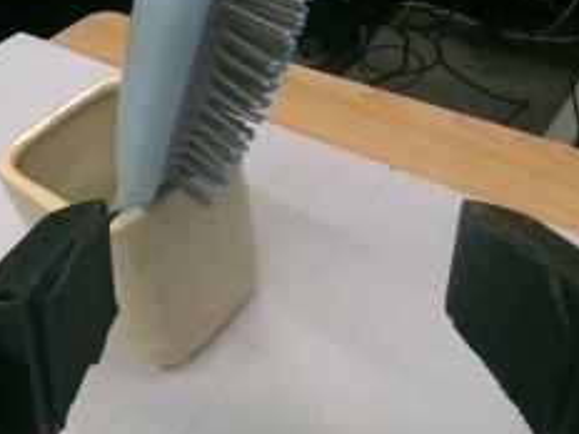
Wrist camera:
* **the spot at (x=418, y=185) distance from lens:** 34 cm.
* **farthest of the spot at (x=428, y=305) and the cup at (x=168, y=275):** The spot at (x=428, y=305).
* **closer to camera (the spot at (x=278, y=352) vs the spot at (x=555, y=93)):** The spot at (x=278, y=352).
* **closest to lens, the spot at (x=552, y=405) or the spot at (x=507, y=88):** The spot at (x=552, y=405).
* **range the cup at (x=168, y=275) to the spot at (x=555, y=93):** 152 cm.
* **range the spot at (x=507, y=88) to the spot at (x=418, y=185):** 132 cm.
